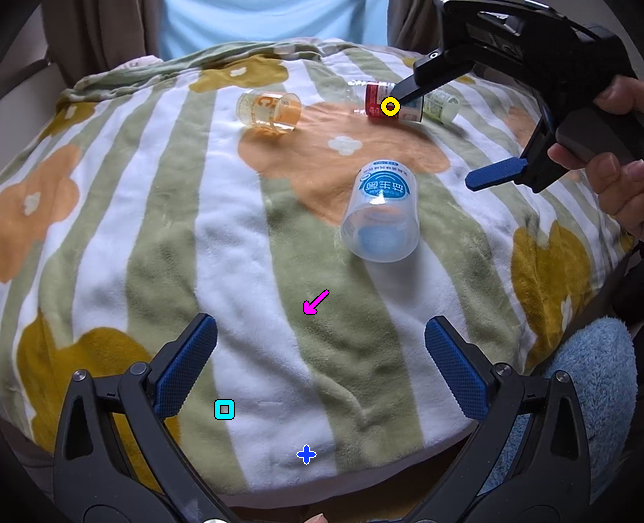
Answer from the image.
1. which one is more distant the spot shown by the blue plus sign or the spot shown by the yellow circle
the spot shown by the yellow circle
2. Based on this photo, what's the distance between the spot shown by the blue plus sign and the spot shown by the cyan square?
2.5 inches
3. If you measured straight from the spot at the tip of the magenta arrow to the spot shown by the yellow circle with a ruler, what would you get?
13.1 inches
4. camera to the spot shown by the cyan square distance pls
5.2 inches
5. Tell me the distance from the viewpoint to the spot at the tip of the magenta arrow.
6.6 inches
